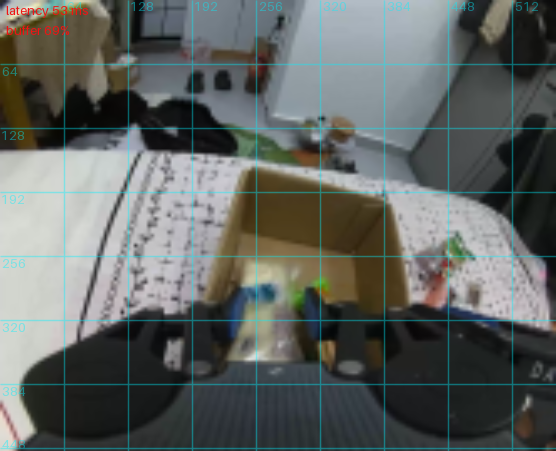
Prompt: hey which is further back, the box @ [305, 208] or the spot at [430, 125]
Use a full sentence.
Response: Depth comparison of the box @ [305, 208] and the spot at [430, 125]: the farther is the spot at [430, 125].

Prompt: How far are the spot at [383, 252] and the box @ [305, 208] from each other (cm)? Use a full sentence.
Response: The actual distance between the spot at [383, 252] and the box @ [305, 208] is close to 9.4 centimeters.

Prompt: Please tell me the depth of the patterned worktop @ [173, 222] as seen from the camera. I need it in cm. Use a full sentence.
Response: The distance between the lens and the patterned worktop @ [173, 222] is 30.0 centimeters.

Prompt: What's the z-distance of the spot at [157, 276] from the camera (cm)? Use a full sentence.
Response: The camera is separated from the spot at [157, 276] by 25.3 centimeters.

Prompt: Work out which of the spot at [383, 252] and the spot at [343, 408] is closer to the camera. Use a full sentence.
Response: Out of the spot at [383, 252] and the spot at [343, 408], closest to the camera is the spot at [343, 408].

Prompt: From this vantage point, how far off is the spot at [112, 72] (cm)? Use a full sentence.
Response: Along the camera's viewing axis, the spot at [112, 72] is 114.4 centimeters out.

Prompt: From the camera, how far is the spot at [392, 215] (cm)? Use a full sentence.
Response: Along the camera's viewing axis, the spot at [392, 215] is 24.2 centimeters out.

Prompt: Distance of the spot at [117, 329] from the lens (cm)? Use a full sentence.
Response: Seen from the camera, the spot at [117, 329] lies at a depth of 7.4 centimeters.

